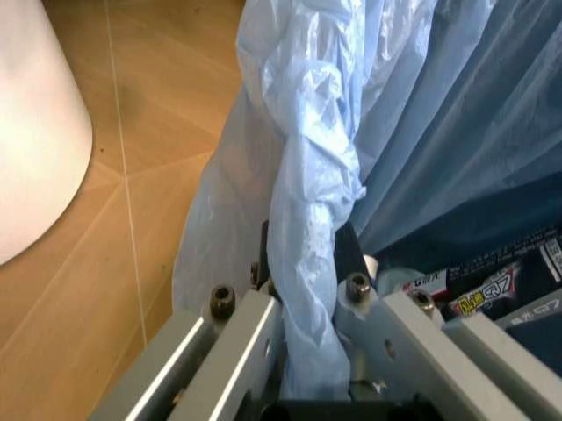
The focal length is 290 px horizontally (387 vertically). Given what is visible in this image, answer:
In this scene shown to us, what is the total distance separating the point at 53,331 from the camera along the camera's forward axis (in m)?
0.389

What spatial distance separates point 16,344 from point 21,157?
18.8 centimetres

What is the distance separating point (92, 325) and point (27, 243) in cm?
13.6

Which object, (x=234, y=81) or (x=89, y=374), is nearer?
(x=89, y=374)

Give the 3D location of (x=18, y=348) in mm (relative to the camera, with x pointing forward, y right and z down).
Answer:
(375, -345, 136)

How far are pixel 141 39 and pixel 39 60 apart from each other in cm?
31.2

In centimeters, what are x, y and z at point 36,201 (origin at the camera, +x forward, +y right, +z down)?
(39.5, -34.0, -1.1)

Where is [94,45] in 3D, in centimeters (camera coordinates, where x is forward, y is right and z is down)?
(60.5, -39.5, -26.9)

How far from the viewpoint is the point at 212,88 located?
0.602m

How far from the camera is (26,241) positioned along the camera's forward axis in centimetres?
41.0

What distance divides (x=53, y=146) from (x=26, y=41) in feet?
0.345

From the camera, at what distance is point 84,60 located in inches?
23.01

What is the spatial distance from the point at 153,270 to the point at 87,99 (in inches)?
12.21

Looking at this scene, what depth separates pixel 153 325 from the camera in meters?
0.409

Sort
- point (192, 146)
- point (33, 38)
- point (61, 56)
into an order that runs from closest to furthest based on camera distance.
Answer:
point (33, 38) → point (61, 56) → point (192, 146)

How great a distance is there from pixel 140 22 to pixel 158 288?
48.9 centimetres

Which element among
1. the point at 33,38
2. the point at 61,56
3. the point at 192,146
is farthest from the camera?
the point at 192,146

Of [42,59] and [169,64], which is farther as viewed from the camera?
[169,64]

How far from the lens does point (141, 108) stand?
0.556 meters

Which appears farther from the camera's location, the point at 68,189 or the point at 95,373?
the point at 68,189

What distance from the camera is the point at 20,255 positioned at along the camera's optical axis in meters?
0.420

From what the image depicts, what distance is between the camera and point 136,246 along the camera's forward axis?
45.0cm

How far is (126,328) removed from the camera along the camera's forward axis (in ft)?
1.320
